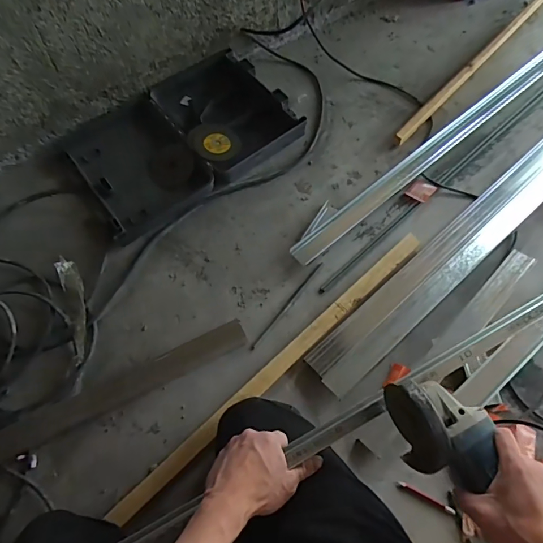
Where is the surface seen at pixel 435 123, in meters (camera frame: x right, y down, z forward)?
(0.391, -0.353, 1.016)

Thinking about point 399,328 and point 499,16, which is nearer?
point 399,328

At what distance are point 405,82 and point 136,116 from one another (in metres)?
0.666

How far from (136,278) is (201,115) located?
0.423 m

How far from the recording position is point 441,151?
3.196 ft

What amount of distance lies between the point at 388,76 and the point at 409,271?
0.543 m

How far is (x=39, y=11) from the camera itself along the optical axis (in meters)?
0.778

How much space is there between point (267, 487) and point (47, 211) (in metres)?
0.762

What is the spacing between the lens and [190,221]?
0.917m

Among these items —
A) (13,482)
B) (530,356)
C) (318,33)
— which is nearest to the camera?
(13,482)

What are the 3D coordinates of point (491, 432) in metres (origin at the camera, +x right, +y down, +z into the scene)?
(0.247, 0.180, 0.477)

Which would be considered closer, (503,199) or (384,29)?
(503,199)

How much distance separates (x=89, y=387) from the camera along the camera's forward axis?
2.523 ft

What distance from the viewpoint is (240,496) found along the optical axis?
1.508 ft

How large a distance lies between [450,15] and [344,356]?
101.8cm

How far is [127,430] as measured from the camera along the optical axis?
0.741 meters

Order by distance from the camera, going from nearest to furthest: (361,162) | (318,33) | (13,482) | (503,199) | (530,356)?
(13,482), (530,356), (503,199), (361,162), (318,33)

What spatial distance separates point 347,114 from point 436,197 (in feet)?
0.997

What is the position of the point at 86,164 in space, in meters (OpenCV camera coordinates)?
(-0.422, -0.245, 0.972)

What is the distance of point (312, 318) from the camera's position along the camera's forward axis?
820 millimetres

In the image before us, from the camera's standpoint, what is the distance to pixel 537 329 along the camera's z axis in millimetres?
777

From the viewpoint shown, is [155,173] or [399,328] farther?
[155,173]

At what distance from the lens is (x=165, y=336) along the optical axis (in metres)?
0.811
